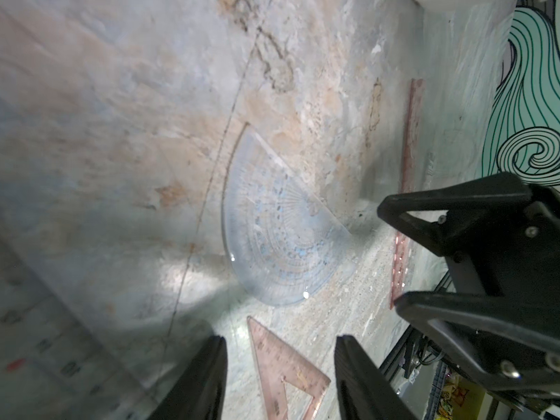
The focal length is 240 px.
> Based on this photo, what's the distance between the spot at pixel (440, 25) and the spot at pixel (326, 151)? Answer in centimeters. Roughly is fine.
18 centimeters
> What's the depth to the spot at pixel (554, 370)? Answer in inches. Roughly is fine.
4 inches
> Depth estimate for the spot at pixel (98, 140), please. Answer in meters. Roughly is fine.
0.06 meters
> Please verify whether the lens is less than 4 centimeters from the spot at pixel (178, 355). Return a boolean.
False
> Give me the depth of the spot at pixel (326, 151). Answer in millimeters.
126 millimeters
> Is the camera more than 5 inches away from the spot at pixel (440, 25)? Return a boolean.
True
